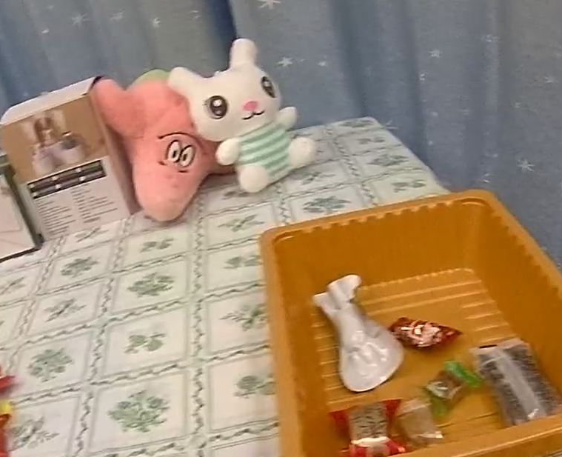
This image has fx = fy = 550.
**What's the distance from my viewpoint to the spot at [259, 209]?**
664 mm.

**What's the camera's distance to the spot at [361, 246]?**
486 mm.

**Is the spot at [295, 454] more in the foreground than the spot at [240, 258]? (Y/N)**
Y.

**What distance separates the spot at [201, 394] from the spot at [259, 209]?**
292 mm.

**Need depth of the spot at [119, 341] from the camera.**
496 mm.

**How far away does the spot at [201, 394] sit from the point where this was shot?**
417 mm.

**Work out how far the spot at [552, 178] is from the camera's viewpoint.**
914 mm.

